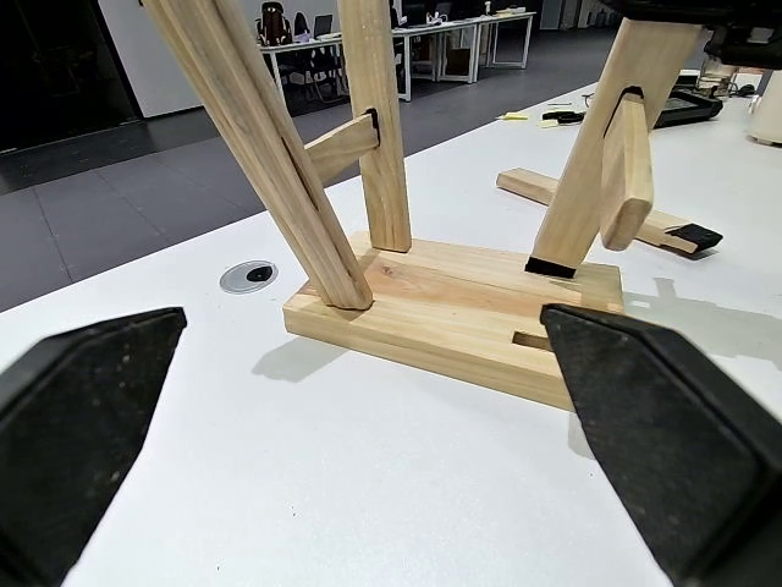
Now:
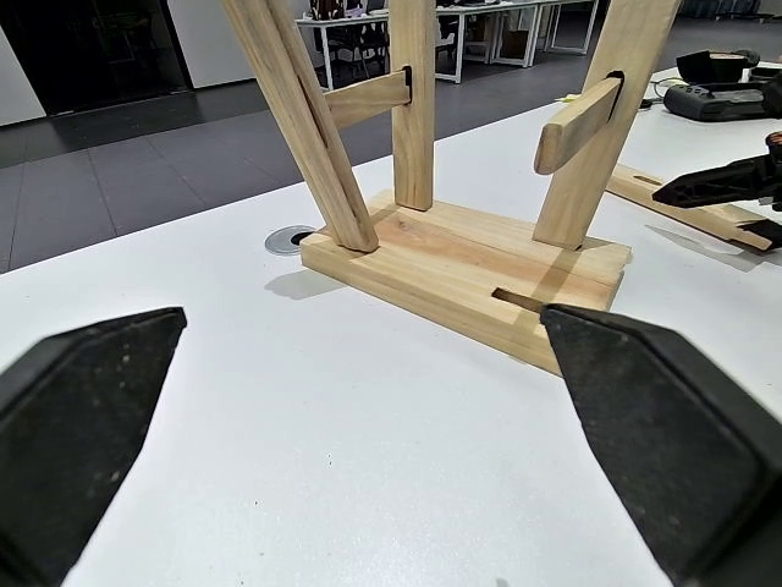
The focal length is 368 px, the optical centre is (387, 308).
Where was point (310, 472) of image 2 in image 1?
[280, 522]
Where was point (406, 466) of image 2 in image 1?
[376, 504]
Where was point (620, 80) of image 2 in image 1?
moved
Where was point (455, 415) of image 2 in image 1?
[421, 445]
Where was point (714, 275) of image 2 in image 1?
[651, 281]
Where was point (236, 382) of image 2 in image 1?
[198, 433]
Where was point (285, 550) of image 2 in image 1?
out of view
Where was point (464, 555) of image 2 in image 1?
out of view
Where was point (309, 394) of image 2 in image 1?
[275, 438]
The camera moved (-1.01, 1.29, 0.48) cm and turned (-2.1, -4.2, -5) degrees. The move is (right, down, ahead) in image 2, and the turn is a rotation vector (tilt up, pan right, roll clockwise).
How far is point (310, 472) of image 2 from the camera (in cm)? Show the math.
Same point in image 1: (280, 522)
Lens distortion: small
With the camera's turn undone = (280, 522) rotated by (2.1, 4.2, 5) degrees = (294, 492)
Disparity in y = 492 - 472 = 20 px
Pixels from centre = 492 - 308 = 184 px
Depth = (focal length * move down - pixels from centre * move ahead) / disparity = (368 * 1.29 - 184 * 0.48) / 20 = (474.72 - 88.32) / 20 = 386.4 / 20 = 19.3 cm
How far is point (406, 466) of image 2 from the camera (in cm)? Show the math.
Same point in image 1: (376, 504)
Lens distortion: small
With the camera's turn undone = (376, 504) rotated by (2.1, 4.2, 5) degrees = (387, 486)
Disparity in y = 486 - 466 = 20 px
Pixels from centre = 486 - 308 = 178 px
Depth = (focal length * move down - pixels from centre * move ahead) / disparity = (368 * 1.29 - 178 * 0.48) / 20 = (474.72 - 85.44) / 20 = 389.28 / 20 = 19.5 cm
